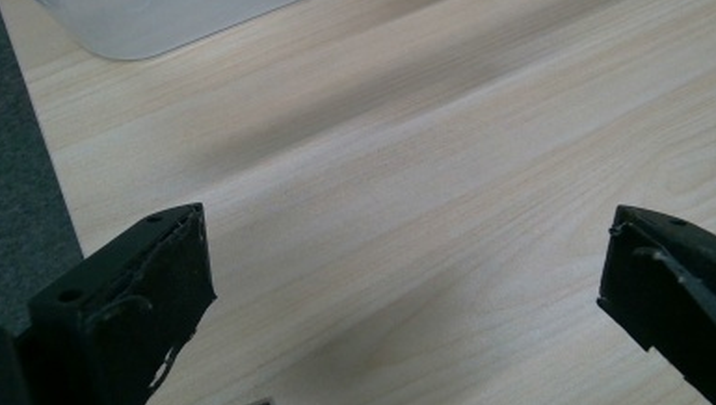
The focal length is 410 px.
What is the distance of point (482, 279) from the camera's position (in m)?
0.147

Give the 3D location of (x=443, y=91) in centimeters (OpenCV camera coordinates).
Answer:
(3.5, -4.6, 16.5)

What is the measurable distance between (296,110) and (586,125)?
120 millimetres

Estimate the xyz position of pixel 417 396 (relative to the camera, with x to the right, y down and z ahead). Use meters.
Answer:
(0.020, 0.066, 0.137)

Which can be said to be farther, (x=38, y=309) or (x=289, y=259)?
(x=289, y=259)

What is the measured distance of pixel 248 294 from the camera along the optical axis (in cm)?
14.3

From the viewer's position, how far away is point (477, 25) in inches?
6.84

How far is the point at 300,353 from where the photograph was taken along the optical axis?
139 mm

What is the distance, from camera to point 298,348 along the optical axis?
0.139 metres

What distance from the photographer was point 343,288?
0.145 metres

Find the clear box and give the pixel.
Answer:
(162, 12)

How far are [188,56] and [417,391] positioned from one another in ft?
0.508

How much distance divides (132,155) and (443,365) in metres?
0.137

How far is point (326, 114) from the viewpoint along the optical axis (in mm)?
161

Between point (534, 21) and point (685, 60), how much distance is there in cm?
6.9

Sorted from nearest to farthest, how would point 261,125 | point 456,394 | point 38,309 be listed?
point 38,309 → point 456,394 → point 261,125

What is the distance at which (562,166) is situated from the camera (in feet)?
0.523

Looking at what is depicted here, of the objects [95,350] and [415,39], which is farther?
[415,39]
